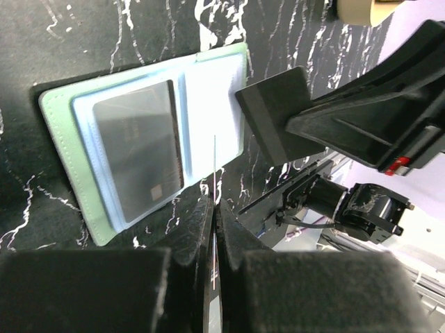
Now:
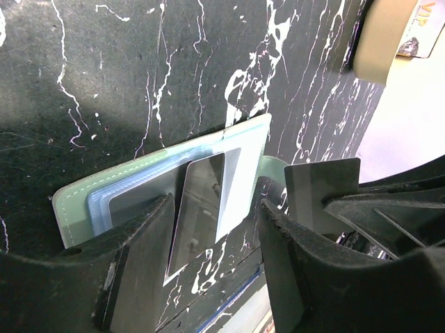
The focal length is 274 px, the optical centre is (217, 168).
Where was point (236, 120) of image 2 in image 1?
[211, 45]
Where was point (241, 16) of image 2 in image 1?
out of view
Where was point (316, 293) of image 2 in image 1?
on the gripper
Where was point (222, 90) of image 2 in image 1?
[191, 8]
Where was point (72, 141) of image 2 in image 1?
[49, 29]
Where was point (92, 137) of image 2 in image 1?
[68, 29]
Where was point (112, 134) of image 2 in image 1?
[87, 31]
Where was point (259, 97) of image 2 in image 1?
[234, 24]
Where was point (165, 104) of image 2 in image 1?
[134, 11]
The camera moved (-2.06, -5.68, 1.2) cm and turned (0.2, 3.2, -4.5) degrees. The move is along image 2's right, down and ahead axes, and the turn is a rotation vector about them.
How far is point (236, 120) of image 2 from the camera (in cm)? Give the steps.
Match in image 1: (211, 45)
Lens distortion: small
Corrected for the turn = (211, 45) rotated by (-0.2, -3.2, 4.5) degrees = (205, 45)
Disparity in y = 45 - 120 = -75 px
Pixels from centre = 45 - 168 = -123 px
Depth = (focal length × move down - pixels from centre × move ahead) / disparity = (274 × (-5.68) - (-123) × 1.2) / (-75) = (-1556.32 - (-147.6)) / (-75) = -1408.72 / (-75) = 18.8 cm
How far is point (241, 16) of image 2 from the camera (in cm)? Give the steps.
Match in image 1: out of view, so can't triangulate
Depth ≈ 14.6 cm
